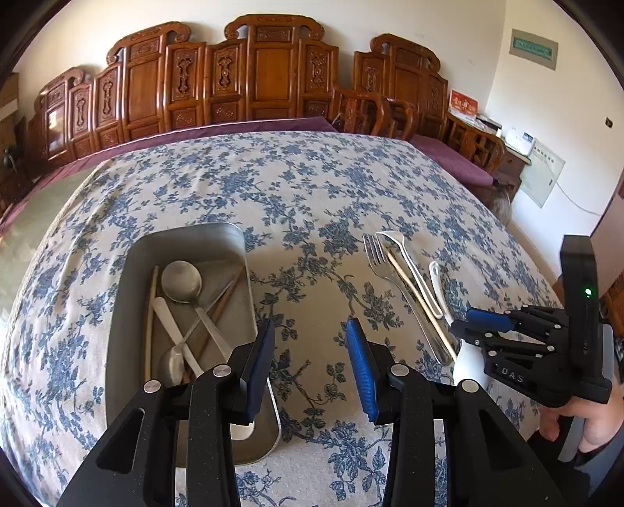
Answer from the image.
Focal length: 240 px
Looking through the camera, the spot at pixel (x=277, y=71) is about 91.7 cm away.
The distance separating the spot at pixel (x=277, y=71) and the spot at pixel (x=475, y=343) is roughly 132.8 cm.
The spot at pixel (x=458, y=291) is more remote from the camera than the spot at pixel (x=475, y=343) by 9.6 cm.
